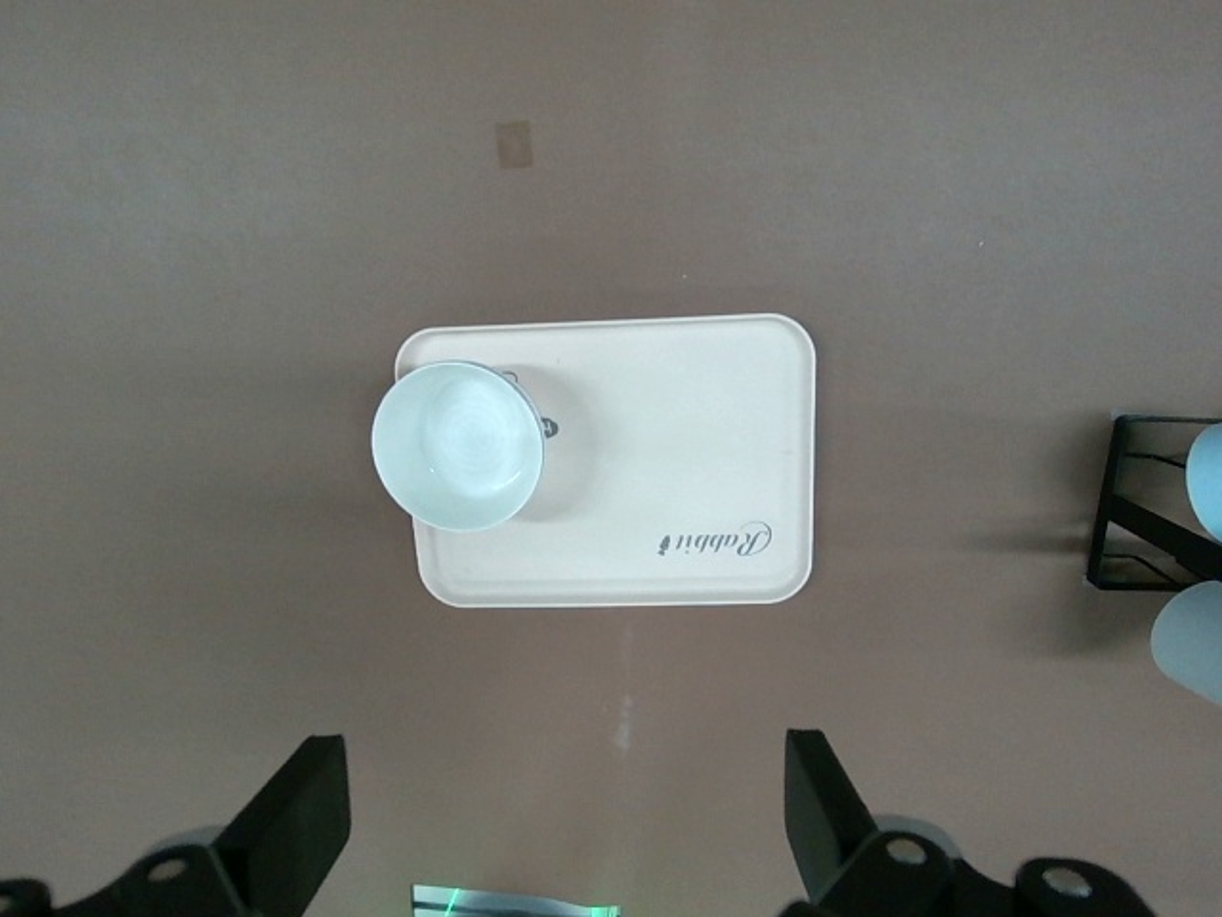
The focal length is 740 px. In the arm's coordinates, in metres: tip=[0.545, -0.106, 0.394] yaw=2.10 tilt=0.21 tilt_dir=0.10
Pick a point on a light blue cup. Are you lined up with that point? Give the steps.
Light blue cup: pixel (455, 425)
Spot straight below the gripper: (649, 404)
Gap right in the image: about -0.142 m
Gap up in the image: about -0.012 m
Image right, in the arm's axes = (cos(yaw), sin(yaw)) = (cos(2.10), sin(2.10)) = (-0.505, 0.863)
Image up, in the arm's axes = (-sin(yaw), cos(yaw)) = (-0.863, -0.505)
Move = gap right * image right + gap up * image up = -0.142 * (-0.505, 0.863) + (-0.012) * (-0.863, -0.505) = (0.082, -0.116) m
Target = tip + move = (0.545, -0.106) + (0.082, -0.116) = (0.627, -0.222) m
Distance to move = sqrt(0.082^2 + (-0.116)^2) = 0.142 m
Lined up (within 0.02 m)? 0.142 >= 0.02, so no
